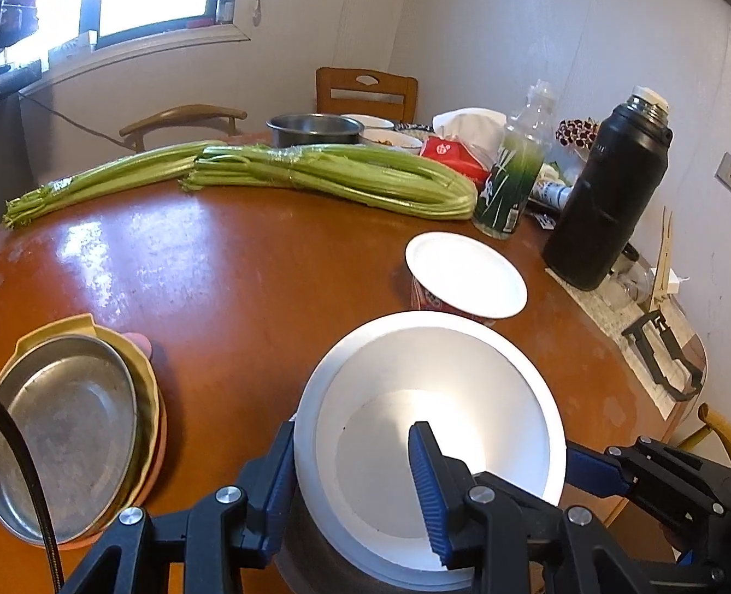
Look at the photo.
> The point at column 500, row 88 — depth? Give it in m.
0.87 metres
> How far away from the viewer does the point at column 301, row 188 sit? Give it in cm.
45 centimetres
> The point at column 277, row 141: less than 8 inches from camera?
no
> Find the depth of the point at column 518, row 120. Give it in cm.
34 centimetres
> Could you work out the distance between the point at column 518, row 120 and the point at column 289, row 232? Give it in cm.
31 centimetres
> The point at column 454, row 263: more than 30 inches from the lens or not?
no
